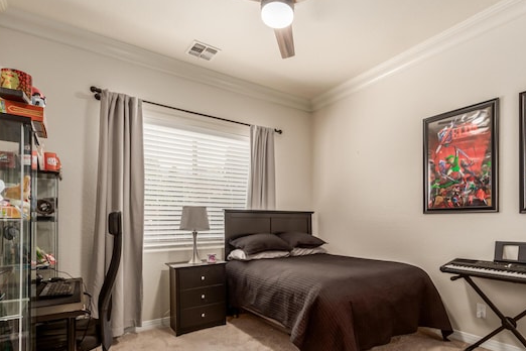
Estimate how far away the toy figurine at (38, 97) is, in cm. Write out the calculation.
Edge pixels: (36, 87), (36, 105)
Real size ≈ 11.7 cm
Apparent size = 105 − 87 = 18 px
Focal length ≈ 310 px
Distance from the camera = focal length × real size ÷ apparent size = 310 × 11.7 ÷ 18 = 201.5 cm
